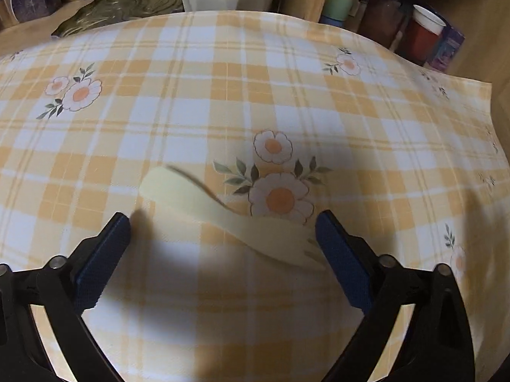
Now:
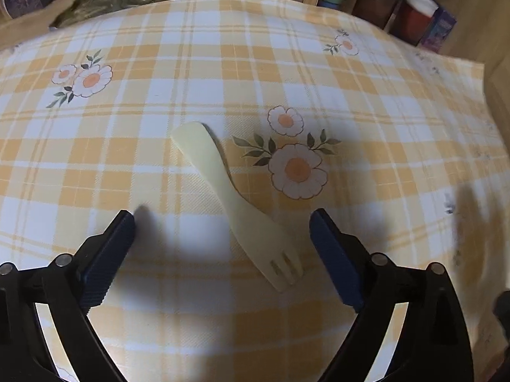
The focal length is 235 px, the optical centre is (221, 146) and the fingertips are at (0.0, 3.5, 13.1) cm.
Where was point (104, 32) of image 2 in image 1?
[98, 45]
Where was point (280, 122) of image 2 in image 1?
[267, 147]
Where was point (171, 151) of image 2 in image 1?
[147, 174]
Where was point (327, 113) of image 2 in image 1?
[320, 138]
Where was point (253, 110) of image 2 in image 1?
[239, 134]
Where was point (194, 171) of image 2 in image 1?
[169, 196]
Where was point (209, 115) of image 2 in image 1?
[191, 137]
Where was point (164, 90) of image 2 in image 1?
[149, 109]
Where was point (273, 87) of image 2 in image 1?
[263, 108]
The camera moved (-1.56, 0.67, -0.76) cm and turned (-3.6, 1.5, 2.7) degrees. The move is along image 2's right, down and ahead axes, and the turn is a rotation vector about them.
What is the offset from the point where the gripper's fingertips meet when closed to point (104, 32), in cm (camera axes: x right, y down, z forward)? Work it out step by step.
Match in image 1: (98, 45)
Lens distortion: large, but it mostly cancels out here
Without the rotation = (98, 45) rotated by (3.6, -1.5, -2.7) degrees = (81, 32)
Parallax in x = 81 − 104 = -23 px
Pixels from centre = 81 − 221 = -140 px
Depth = (focal length × move right − pixels from centre × move ahead) ÷ parallax = (235 × (-1.56) − (-140) × (-0.76)) ÷ (-23) = (-366.6 − 106.4) ÷ (-23) = -473 ÷ (-23) = 20.6 cm
Right of the camera ≈ -12.4 cm
Down from the camera ≈ -12.0 cm
From the fingertips = (right, down, depth) − fingertips = (-12.4, -12.0, 20.6) − (0.0, 3.5, 13.1) = (-12.4, -15.5, 7.5) cm
Would closing now pinch that exact spot? no
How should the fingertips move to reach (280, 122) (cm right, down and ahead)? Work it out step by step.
Match in image 1: (267, 147)
Lens distortion: small
Without the rotation = (267, 147) rotated by (3.6, -1.5, -2.7) degrees = (260, 130)
Parallax in x = 260 − 280 = -20 px
Pixels from centre = 260 − 221 = 39 px
Depth = (focal length × move right − pixels from centre × move ahead) ÷ parallax = (235 × (-1.56) − 39 × (-0.76)) ÷ (-20) = (-366.6 − (-29.64)) ÷ (-20) = -336.96 ÷ (-20) = 16.8 cm
Right of the camera ≈ 4.4 cm
Down from the camera ≈ -1.8 cm
From the fingertips = (right, down, depth) − fingertips = (4.4, -1.8, 16.8) − (0.0, 3.5, 13.1) = (4.4, -5.3, 3.7) cm
Would closing now pinch that exact spot? no
